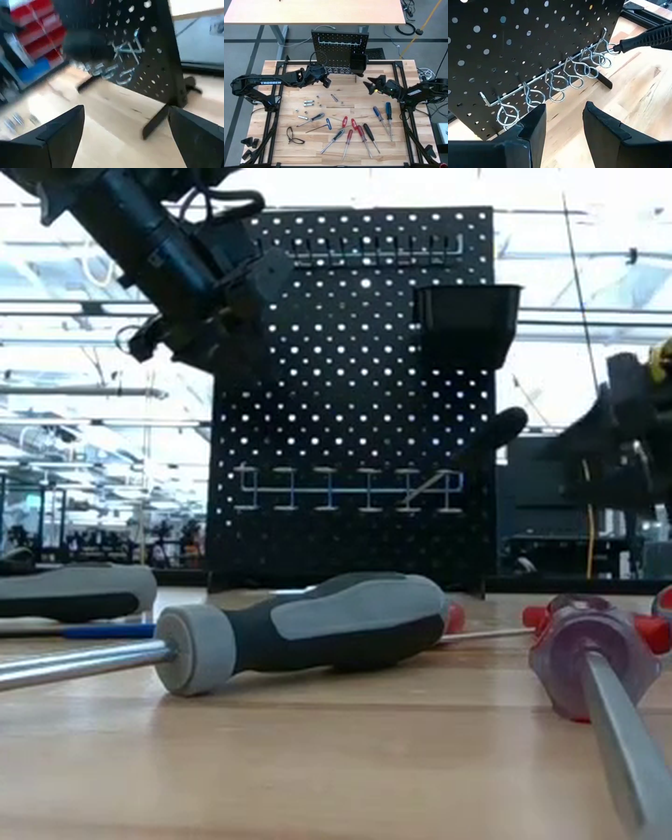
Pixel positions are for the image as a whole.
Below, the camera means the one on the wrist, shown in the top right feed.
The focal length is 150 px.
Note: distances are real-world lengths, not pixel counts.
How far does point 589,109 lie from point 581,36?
0.174m

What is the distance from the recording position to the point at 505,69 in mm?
181

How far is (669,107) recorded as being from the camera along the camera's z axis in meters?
0.345

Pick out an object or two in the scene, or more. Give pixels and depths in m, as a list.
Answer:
- silver hook rail [559,79]: 0.280 m

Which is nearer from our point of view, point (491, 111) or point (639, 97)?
point (491, 111)

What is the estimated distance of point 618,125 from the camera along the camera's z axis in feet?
0.244

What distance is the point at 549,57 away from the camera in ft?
0.735

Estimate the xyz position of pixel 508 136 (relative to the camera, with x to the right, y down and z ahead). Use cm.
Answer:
(-2.1, 2.1, 6.0)

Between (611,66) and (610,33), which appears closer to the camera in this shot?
(610,33)

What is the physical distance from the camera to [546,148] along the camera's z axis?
10.66 inches

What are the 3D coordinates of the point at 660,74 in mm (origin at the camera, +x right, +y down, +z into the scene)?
(259, -25, 403)

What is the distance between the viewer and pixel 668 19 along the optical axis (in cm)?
56.1

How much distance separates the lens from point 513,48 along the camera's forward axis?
6.69 inches

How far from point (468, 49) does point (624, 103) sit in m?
0.318

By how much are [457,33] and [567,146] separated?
0.794 ft

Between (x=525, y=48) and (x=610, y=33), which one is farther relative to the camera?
(x=610, y=33)

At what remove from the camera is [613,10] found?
0.260 metres

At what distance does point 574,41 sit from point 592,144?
18.3cm
